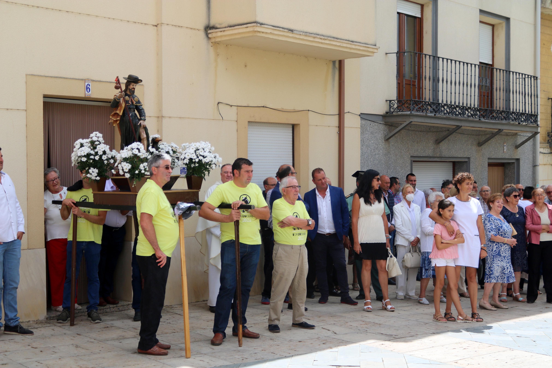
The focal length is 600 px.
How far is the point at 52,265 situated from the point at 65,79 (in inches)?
93.1

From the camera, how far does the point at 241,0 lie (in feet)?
28.6

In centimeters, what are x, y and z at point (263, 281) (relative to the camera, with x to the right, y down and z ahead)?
(-19, 157, 965)

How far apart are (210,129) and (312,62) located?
8.33 feet

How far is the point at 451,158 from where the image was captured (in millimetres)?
13430

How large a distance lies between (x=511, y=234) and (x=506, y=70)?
670 cm

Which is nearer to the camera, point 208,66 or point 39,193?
point 39,193

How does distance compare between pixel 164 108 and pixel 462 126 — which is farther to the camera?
pixel 462 126

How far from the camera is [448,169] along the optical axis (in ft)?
45.1

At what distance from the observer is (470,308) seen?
834 cm

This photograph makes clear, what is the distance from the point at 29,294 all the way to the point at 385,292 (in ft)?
15.0

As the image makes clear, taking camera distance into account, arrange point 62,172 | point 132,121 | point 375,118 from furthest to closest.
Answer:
point 375,118 > point 62,172 > point 132,121

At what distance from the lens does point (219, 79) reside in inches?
358

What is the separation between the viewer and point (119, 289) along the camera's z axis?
8477 mm

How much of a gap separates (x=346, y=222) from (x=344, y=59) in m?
3.42

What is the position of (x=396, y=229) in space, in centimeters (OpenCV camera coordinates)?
(179, 68, 890)

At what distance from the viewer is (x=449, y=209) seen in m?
7.32

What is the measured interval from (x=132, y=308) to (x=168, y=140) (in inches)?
93.6

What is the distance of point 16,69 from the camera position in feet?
23.6

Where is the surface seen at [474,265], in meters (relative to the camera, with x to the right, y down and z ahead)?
(2.46, 1.02, 7.40)

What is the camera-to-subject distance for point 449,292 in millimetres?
7410

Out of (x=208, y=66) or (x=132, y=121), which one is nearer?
(x=132, y=121)

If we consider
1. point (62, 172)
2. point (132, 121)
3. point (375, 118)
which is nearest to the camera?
point (132, 121)
